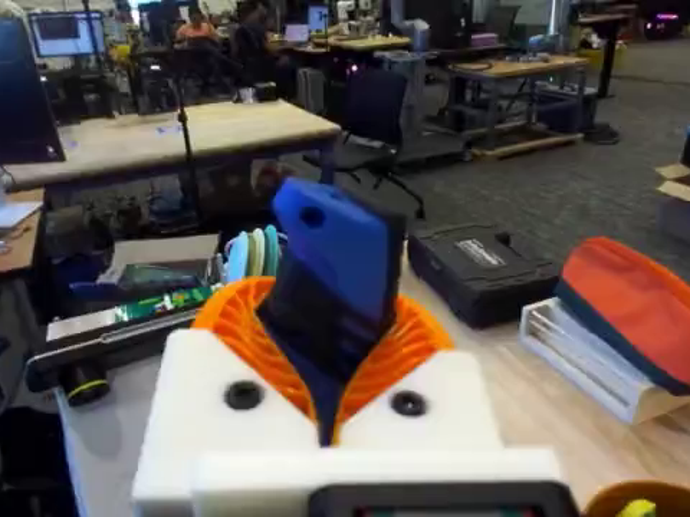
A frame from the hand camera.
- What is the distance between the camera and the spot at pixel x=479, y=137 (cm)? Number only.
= 470.5
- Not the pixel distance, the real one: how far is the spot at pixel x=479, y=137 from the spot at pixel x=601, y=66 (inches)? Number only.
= 82.3
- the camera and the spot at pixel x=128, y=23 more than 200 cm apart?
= yes
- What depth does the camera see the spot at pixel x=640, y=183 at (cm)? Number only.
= 367.1
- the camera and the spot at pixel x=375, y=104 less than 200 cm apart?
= no
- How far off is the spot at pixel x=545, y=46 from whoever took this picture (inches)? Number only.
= 187.1
